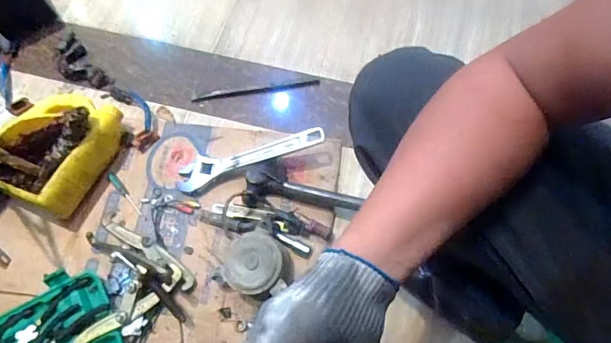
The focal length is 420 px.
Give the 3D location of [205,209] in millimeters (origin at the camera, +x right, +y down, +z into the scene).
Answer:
(-186, 71, 796)

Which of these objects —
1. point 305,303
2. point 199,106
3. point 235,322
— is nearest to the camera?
point 305,303

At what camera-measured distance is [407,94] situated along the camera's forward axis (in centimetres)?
42.8

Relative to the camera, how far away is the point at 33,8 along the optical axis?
3.067 feet

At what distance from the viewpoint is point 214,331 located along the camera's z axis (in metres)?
0.720

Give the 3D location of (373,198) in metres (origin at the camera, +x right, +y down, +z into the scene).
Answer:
(0.054, 0.021, 0.331)

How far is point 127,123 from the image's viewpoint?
0.881 meters

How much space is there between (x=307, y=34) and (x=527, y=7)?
678mm

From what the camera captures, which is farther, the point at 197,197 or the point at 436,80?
the point at 197,197

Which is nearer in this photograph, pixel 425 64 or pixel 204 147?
pixel 425 64

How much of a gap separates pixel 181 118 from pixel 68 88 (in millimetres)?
260

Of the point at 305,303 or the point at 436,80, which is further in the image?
the point at 436,80

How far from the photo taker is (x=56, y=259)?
782 millimetres

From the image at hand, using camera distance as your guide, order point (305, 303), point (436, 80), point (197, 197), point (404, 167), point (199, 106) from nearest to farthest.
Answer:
1. point (305, 303)
2. point (404, 167)
3. point (436, 80)
4. point (197, 197)
5. point (199, 106)

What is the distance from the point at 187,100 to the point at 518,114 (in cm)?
72.8

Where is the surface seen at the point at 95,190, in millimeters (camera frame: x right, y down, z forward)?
(-393, 36, 806)

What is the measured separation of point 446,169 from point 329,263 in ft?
0.377

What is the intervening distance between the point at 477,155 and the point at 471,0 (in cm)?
98.6

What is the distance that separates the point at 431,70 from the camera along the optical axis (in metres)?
0.433

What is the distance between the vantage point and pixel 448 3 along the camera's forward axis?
1.120 meters

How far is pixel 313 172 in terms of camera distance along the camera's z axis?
2.725 feet

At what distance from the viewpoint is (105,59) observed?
0.941 m

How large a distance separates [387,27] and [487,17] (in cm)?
33.8
